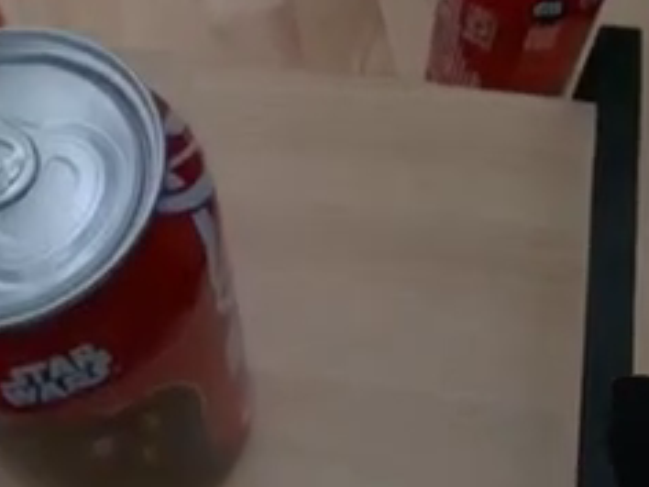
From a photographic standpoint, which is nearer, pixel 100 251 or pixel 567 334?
pixel 100 251

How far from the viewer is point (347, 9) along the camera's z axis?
497 mm

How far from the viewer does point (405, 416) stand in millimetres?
241

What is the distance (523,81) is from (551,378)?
0.570 ft

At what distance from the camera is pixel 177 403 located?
15.9cm

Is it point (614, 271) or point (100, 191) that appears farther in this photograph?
point (614, 271)

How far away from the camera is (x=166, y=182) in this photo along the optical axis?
0.435ft

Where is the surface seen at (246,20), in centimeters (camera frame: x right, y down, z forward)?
(-4.4, -12.3, 49.2)

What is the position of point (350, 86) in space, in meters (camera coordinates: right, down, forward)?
(0.008, -0.051, 0.294)

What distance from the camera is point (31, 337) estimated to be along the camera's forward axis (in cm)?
12.2

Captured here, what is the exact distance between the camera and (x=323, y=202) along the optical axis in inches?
10.74

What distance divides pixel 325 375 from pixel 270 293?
2.9cm

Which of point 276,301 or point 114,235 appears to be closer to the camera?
point 114,235

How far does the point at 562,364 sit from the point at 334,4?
11.99 inches

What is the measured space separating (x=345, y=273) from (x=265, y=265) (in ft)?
0.08

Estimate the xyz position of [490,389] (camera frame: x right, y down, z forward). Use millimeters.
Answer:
(44, 39, 246)

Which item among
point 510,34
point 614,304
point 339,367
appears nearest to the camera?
point 614,304

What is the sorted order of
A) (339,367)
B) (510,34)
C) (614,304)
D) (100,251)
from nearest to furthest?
1. (100,251)
2. (614,304)
3. (339,367)
4. (510,34)

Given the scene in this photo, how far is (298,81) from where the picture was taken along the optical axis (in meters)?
0.29

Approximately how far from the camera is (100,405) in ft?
0.45

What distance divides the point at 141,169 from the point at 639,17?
16.74 inches

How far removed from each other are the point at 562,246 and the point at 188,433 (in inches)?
5.37

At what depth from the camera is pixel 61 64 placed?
0.462 ft
